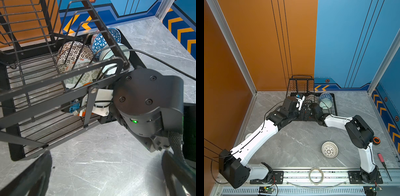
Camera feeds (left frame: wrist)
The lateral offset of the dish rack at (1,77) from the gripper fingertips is 276 mm left.
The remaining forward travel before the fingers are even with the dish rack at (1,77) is 226 mm.
